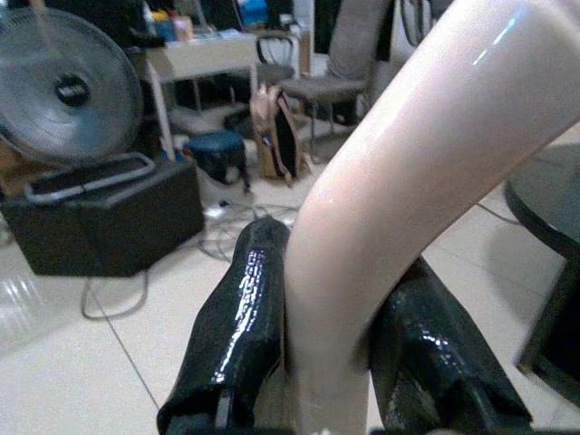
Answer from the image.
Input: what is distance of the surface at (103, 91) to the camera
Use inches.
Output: 43.9 in
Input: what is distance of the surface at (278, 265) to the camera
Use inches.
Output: 2.6 in
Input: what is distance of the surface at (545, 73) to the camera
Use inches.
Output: 2.8 in
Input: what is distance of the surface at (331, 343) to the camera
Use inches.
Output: 2.7 in
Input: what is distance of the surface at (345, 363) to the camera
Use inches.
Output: 2.9 in
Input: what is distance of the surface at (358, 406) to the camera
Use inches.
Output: 3.3 in
